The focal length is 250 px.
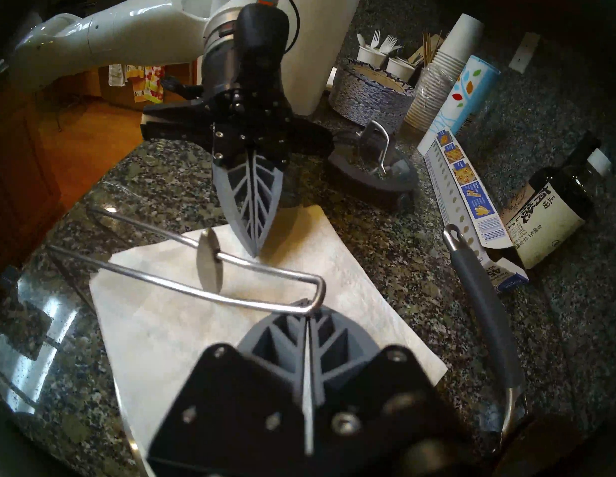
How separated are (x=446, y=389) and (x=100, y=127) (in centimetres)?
253.5

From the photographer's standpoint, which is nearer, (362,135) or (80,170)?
(362,135)

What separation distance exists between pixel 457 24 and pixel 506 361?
2.222ft

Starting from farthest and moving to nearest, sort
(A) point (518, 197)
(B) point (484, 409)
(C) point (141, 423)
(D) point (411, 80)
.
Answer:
(D) point (411, 80)
(A) point (518, 197)
(B) point (484, 409)
(C) point (141, 423)

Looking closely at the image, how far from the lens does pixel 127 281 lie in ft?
0.504

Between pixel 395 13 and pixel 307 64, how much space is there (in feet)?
2.187

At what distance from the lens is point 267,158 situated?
0.168 metres

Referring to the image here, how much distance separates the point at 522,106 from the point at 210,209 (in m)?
0.638

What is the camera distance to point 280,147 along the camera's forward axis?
0.171m

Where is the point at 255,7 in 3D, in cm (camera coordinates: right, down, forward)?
(-3.2, -14.3, 12.6)

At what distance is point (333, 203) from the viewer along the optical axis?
30.7 centimetres

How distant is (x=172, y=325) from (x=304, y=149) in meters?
0.166

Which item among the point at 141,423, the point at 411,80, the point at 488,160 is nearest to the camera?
the point at 141,423

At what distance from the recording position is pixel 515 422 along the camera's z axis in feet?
0.455

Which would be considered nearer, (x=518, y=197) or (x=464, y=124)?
(x=518, y=197)

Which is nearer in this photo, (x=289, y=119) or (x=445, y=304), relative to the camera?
(x=289, y=119)

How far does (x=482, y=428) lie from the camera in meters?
0.169

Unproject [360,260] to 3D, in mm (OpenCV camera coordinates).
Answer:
(56, 24, 258)

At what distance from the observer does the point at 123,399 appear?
12.6 cm

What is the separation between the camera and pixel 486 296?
18.3cm

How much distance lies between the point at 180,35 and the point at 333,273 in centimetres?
29.7

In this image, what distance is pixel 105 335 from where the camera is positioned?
145 mm

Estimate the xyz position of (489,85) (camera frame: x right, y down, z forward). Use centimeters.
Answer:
(32.6, -27.5, 36.7)
